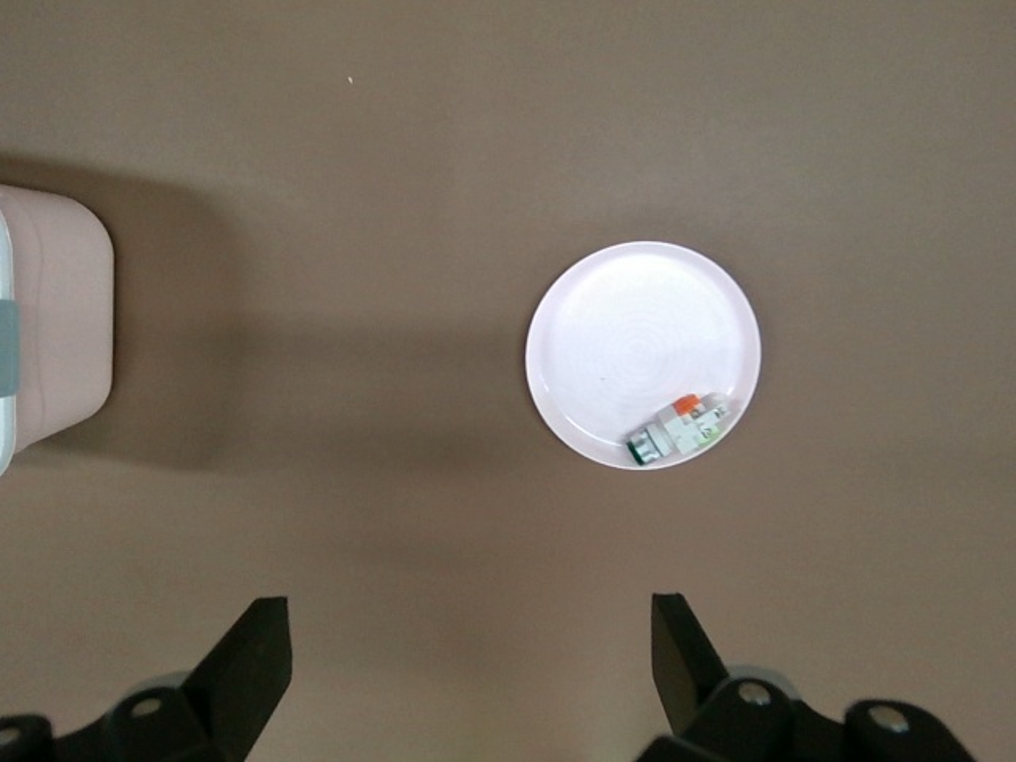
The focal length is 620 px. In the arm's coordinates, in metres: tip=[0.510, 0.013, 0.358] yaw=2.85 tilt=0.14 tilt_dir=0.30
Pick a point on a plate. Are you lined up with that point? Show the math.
Plate: at (646, 324)
Where the gripper would land: (542, 374)
Error right in the picture ≈ 0.085 m
Error up in the picture ≈ 0.040 m
Picture right, in the arm's axes = (cos(yaw), sin(yaw)) = (cos(2.85), sin(2.85)) = (-0.958, 0.287)
Picture up, in the arm's axes = (-sin(yaw), cos(yaw)) = (-0.287, -0.958)
Move = error right × picture right + error up × picture up = 0.085 × (-0.958, 0.287) + 0.040 × (-0.287, -0.958) = (-0.093, -0.014) m
New position = tip + move = (0.510, 0.013) + (-0.093, -0.014) = (0.417, -0.001) m
Distance to move = √((-0.093)² + (-0.014)²) = 0.094 m
Lined up (within 0.02 m)? 0.094 ≥ 0.02, so no
